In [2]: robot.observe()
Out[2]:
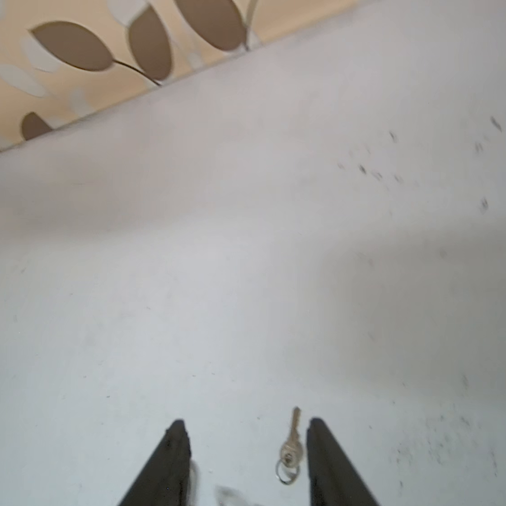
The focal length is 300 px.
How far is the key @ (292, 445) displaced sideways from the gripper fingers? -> Right 12 millimetres.
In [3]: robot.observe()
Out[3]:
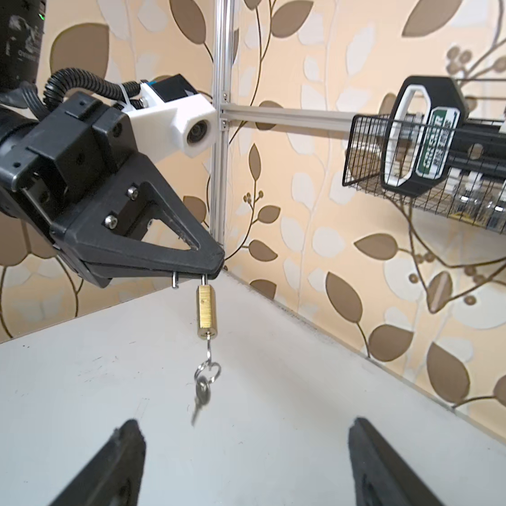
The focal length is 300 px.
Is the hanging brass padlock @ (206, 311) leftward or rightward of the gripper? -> Left.
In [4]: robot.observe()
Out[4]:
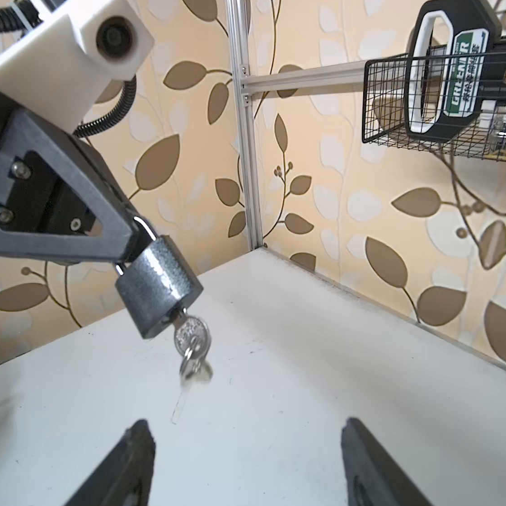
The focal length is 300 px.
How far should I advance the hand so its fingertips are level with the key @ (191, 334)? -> 36 millimetres.
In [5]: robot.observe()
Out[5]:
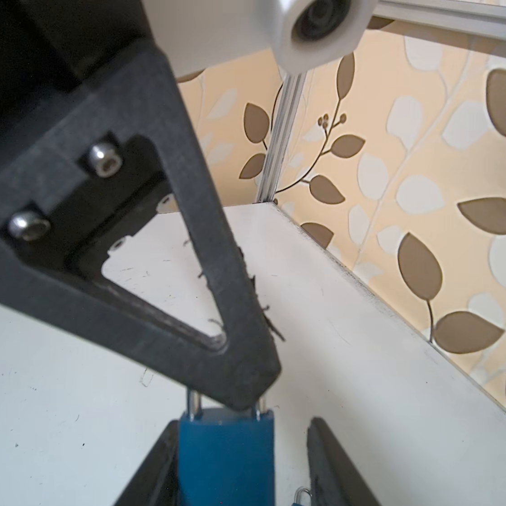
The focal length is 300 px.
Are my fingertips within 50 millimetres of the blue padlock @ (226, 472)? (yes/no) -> Yes.
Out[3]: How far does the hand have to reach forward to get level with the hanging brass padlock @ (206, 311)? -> 77 millimetres.
